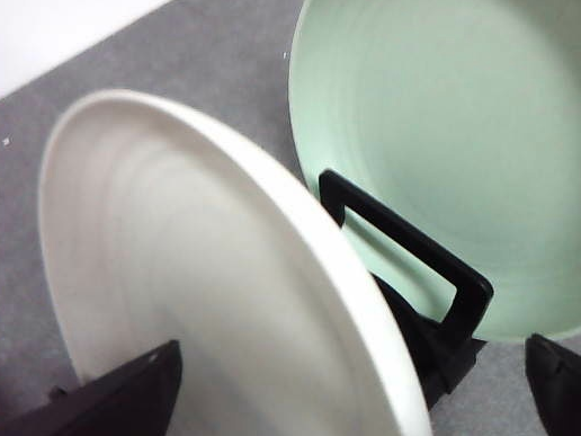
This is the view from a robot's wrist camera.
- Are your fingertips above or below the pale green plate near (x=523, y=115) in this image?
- Below.
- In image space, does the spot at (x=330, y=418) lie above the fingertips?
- No.
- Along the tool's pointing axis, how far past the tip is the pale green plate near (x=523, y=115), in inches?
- 4.8 inches.
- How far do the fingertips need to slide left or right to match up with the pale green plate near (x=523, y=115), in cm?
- Right by 7.5 centimeters.
